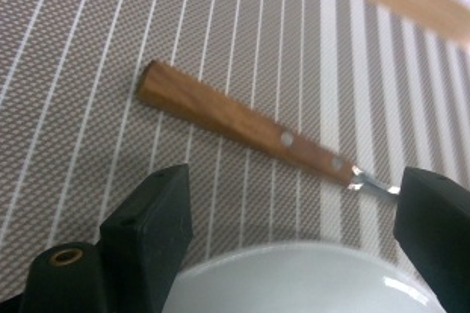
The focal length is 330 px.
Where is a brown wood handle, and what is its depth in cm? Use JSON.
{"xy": [170, 91], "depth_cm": 12.2}
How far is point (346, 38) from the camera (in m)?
0.196
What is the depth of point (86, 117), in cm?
11.9
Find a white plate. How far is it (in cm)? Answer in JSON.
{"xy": [292, 301], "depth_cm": 12.1}
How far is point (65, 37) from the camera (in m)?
0.124
